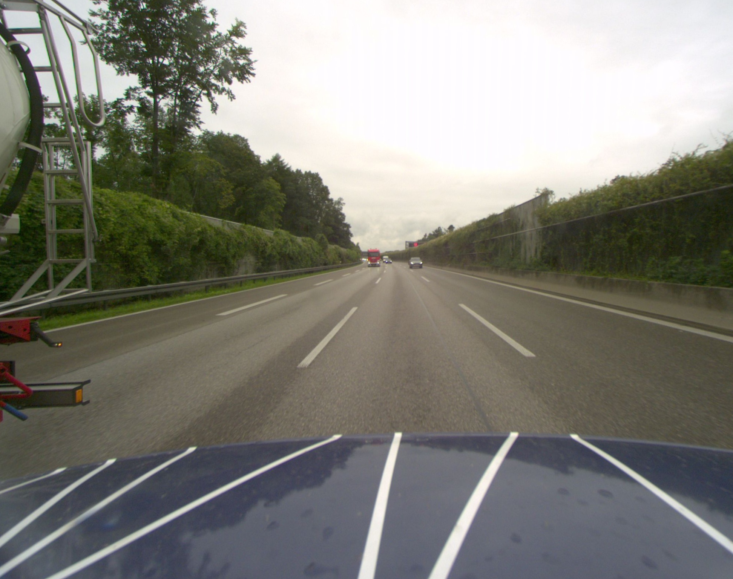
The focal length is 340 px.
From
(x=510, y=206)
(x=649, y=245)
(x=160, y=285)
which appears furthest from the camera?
(x=510, y=206)

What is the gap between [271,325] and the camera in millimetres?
9386

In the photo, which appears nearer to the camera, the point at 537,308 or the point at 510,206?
the point at 537,308

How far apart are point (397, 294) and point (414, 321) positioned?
22.3 feet

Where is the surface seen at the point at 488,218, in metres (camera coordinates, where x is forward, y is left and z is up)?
(25.30, -9.55, 5.50)

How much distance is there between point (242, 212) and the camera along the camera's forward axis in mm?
54030

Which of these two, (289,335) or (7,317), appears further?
(289,335)

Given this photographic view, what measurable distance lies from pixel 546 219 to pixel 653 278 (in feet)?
25.7

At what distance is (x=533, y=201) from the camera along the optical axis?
17.4m

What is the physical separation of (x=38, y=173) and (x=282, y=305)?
35.4 feet

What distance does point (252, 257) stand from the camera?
92.2ft

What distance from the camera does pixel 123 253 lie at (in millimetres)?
14392

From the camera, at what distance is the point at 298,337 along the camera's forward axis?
7923 mm

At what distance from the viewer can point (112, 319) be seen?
11.7 metres

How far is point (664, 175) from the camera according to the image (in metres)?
7.97

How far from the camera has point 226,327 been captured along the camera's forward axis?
941 centimetres

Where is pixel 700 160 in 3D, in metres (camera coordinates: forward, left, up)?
(7.34, -8.13, 3.10)

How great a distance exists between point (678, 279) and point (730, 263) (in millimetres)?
1695

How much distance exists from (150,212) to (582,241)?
18061mm

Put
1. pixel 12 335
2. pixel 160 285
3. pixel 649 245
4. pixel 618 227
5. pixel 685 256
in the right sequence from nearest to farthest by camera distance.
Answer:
pixel 12 335 → pixel 685 256 → pixel 649 245 → pixel 618 227 → pixel 160 285

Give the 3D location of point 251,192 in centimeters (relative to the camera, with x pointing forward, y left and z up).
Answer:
(5111, 1652, 1426)

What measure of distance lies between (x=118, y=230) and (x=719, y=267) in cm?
1854

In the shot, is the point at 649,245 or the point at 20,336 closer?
the point at 20,336
